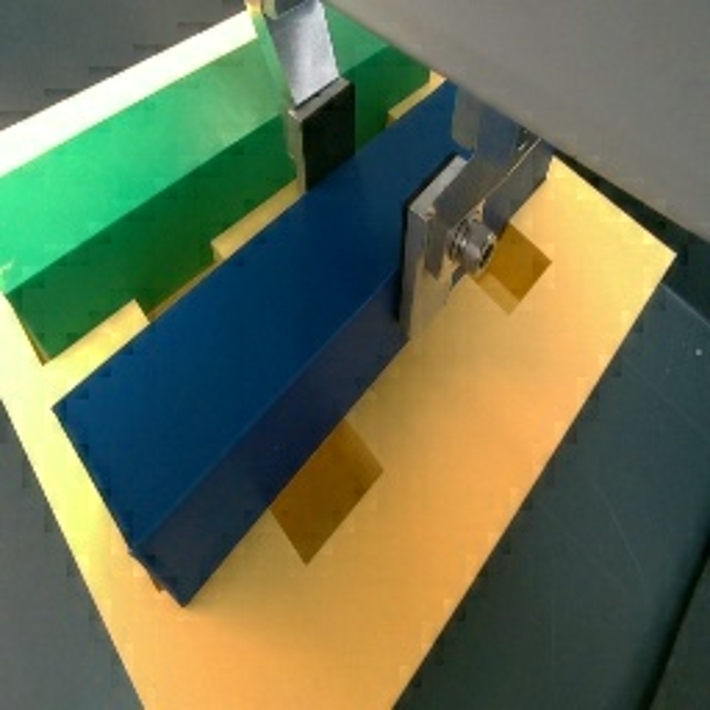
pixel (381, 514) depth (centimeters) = 13
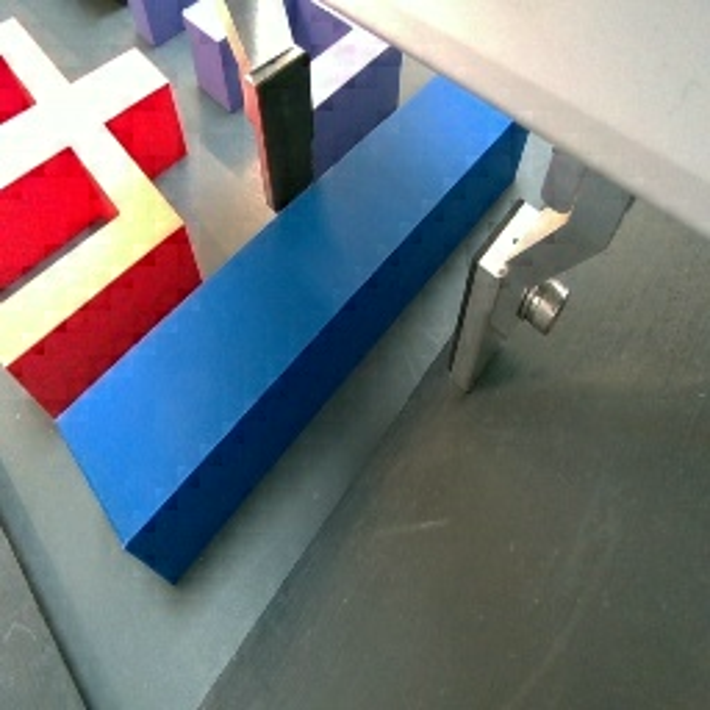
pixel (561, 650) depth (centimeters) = 7
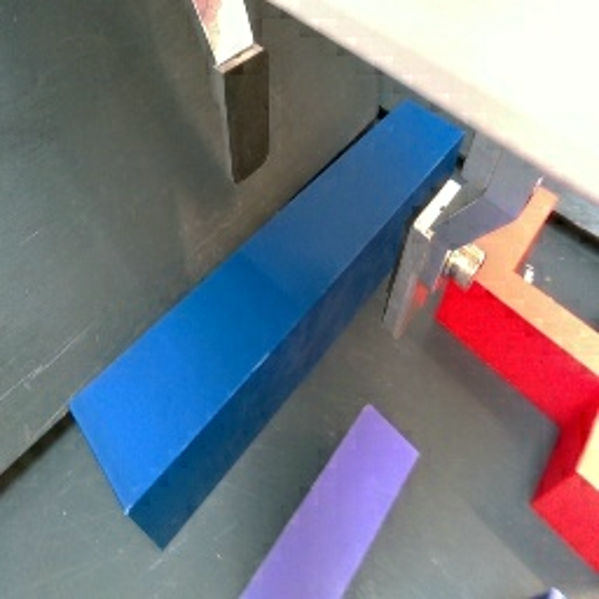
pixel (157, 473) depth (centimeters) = 11
